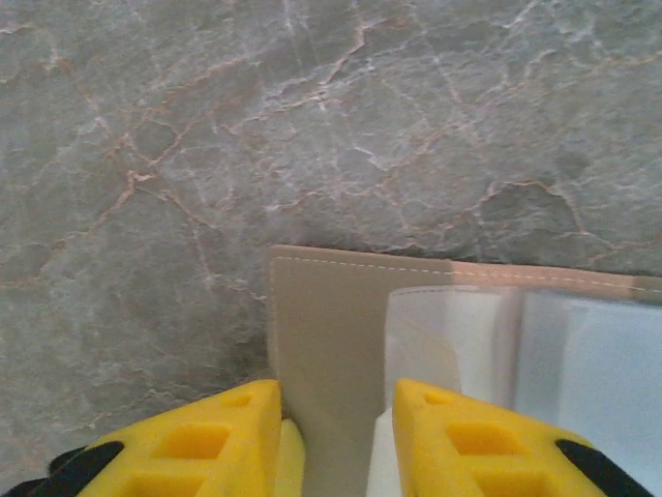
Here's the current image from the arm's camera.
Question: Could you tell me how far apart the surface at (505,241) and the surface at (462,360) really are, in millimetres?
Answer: Looks like 35 mm.

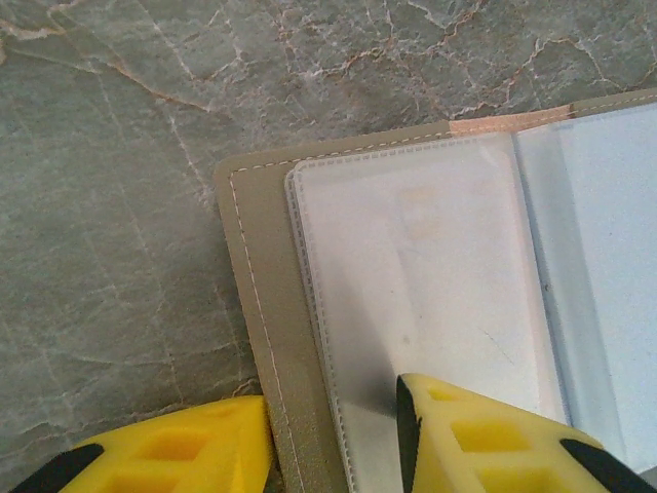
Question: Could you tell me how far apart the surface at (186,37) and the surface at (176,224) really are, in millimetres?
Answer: Looks like 44 mm.

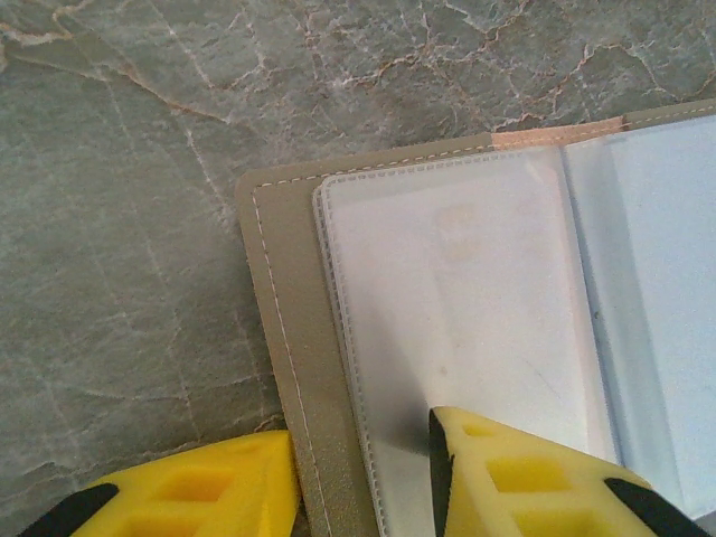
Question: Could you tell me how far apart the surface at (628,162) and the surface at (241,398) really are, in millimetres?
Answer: Looks like 109 mm.

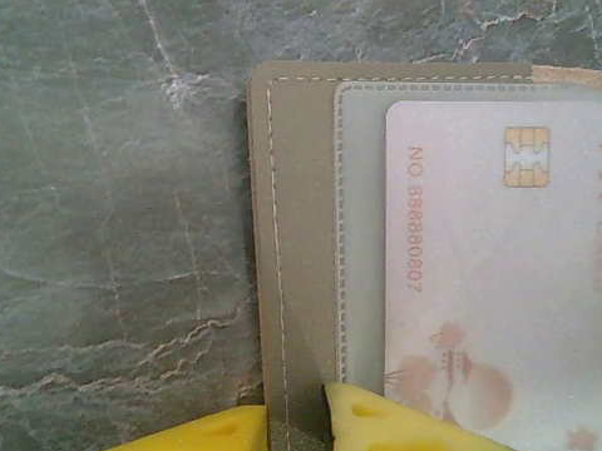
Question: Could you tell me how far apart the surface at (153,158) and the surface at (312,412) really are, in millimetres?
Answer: Looks like 56 mm.

